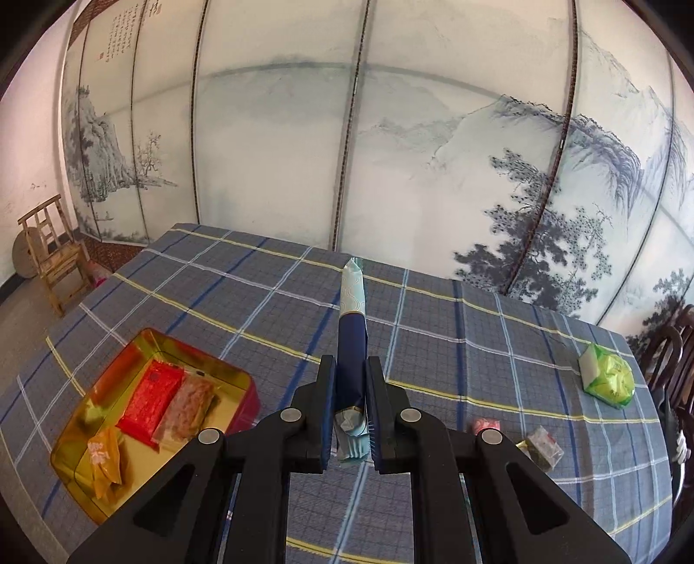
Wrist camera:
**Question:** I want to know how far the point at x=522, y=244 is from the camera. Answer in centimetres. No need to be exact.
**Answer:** 57 centimetres

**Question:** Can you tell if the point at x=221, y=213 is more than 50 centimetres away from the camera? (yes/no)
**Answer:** yes

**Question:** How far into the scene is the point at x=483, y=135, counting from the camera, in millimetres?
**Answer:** 458 millimetres

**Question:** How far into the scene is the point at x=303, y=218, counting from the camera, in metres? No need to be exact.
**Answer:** 0.70 metres

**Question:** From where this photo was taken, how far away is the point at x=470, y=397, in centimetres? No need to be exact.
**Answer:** 31 centimetres

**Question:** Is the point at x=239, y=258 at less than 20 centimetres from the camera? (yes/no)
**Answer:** no

